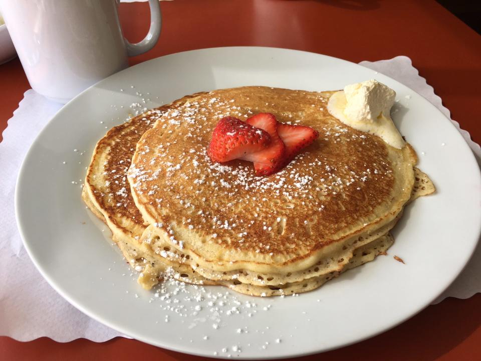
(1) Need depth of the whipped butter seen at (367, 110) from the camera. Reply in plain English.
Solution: The distance from the camera to the whipped butter seen at (367, 110) is 41.6 cm.
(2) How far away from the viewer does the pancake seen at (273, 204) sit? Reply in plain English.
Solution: The pancake seen at (273, 204) sits 37.4 cm from the camera.
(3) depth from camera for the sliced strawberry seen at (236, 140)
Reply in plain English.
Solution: The sliced strawberry seen at (236, 140) sits 37.9 cm from the camera.
